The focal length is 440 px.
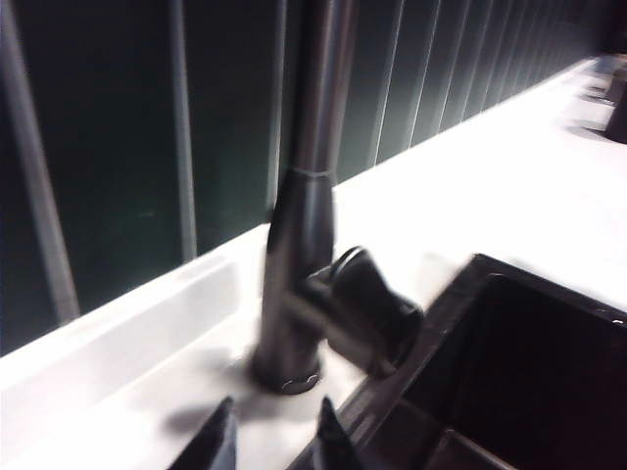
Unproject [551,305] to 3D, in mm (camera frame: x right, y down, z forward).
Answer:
(201, 61, 393)

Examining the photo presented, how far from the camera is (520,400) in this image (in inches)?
17.25

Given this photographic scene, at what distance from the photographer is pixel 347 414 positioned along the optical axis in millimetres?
264

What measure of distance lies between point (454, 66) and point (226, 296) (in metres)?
0.40

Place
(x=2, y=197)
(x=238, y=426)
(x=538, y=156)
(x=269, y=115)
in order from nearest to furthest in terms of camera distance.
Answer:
(x=2, y=197) → (x=238, y=426) → (x=269, y=115) → (x=538, y=156)

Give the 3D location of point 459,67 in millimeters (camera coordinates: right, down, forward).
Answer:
(171, -209, 552)

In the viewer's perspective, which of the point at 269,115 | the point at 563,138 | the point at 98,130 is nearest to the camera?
the point at 98,130

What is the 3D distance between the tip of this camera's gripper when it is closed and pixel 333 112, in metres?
0.14

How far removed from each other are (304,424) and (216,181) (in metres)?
0.15

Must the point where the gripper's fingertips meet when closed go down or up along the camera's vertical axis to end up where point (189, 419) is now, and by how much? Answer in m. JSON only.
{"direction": "down", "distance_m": 0.066}

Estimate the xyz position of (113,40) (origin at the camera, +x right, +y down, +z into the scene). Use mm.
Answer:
(-91, -85, 195)

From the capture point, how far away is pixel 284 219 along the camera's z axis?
0.23 m

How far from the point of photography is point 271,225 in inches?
9.21

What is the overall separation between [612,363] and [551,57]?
30.04 inches

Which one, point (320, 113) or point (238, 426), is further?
point (238, 426)

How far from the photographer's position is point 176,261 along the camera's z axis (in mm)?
278

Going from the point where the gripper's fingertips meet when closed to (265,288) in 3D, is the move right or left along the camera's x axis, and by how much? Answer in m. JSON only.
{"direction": "left", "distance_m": 0.023}

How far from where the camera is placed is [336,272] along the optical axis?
0.475 feet

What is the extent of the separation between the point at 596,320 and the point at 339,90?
31.7 centimetres

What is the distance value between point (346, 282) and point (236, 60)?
17.0cm

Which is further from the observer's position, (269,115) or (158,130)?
(269,115)

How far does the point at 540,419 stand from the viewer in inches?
17.04

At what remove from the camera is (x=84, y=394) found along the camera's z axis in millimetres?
239

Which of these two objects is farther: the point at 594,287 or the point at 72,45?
the point at 594,287

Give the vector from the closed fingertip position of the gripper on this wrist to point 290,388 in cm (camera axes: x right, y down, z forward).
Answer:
(-1.0, 5.5, 17.7)

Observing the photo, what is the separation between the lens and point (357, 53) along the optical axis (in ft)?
1.19

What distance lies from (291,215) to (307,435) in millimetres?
127
